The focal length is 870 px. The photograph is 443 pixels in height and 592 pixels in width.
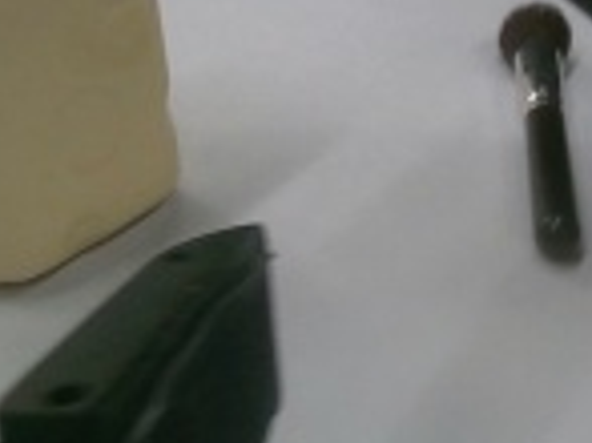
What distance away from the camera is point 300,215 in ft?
1.026

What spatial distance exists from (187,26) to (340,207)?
0.161 m

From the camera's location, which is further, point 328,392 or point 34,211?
point 34,211

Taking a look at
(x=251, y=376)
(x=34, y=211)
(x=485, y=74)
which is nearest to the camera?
(x=251, y=376)

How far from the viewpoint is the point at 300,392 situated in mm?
248

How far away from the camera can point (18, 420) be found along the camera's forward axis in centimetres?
6.9

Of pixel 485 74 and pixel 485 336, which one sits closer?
pixel 485 336

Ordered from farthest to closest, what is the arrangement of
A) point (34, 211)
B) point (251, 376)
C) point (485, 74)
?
point (485, 74), point (34, 211), point (251, 376)

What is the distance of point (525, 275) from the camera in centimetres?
28.0

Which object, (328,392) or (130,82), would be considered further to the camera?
(130,82)

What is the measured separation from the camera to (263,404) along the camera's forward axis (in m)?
0.095

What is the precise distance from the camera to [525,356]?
0.827 ft

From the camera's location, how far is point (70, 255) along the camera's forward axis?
0.290 meters

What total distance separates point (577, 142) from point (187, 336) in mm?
293

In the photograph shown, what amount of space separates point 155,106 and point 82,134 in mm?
27

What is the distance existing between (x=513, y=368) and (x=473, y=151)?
0.385 feet

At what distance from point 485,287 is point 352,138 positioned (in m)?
0.100

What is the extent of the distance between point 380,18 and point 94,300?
22.4 cm

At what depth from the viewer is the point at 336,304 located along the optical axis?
276 mm

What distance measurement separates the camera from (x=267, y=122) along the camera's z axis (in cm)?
36.2

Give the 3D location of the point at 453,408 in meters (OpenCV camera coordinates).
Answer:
(0.043, 0.052, 0.239)

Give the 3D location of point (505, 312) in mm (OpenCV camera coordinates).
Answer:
(65, 29, 268)

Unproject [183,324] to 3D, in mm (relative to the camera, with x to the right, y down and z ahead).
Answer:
(-9, 9, 81)
